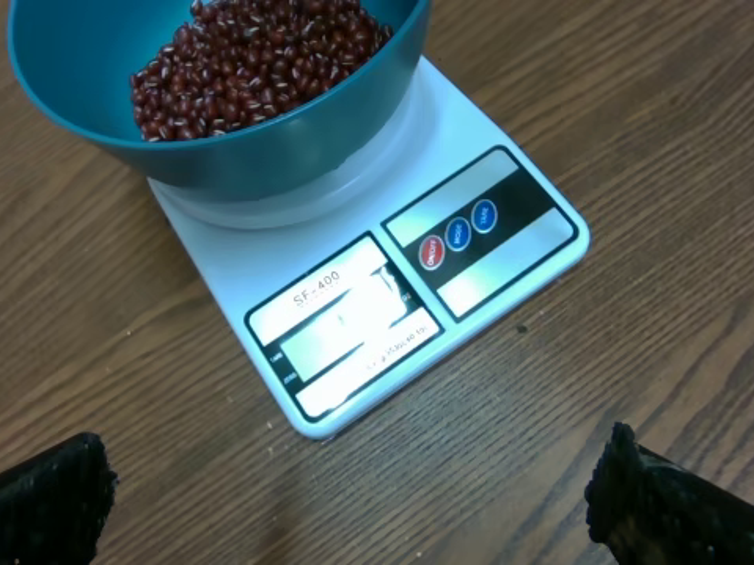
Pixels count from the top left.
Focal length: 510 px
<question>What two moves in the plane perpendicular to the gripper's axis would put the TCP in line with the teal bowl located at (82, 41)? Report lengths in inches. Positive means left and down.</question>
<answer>[+4.8, -2.8]</answer>
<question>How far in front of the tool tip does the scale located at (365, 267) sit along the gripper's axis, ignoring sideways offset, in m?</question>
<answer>0.133</answer>
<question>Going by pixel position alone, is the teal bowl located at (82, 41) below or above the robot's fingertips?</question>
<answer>above</answer>
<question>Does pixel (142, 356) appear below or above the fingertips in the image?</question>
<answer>above</answer>
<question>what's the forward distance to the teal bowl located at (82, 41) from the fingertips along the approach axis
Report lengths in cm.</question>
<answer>17.7</answer>
